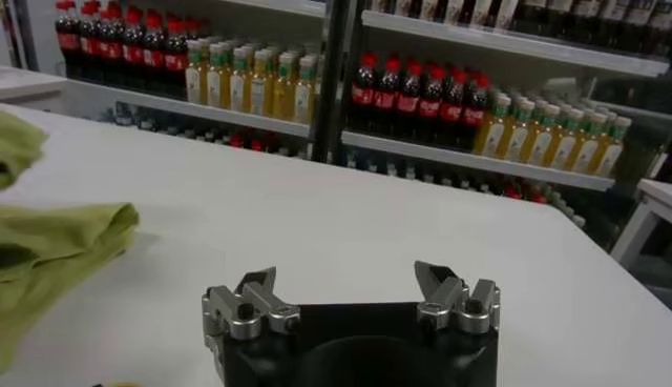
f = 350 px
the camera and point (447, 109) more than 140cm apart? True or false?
false
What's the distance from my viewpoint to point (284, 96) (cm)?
111.9cm
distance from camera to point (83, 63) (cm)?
113.7cm
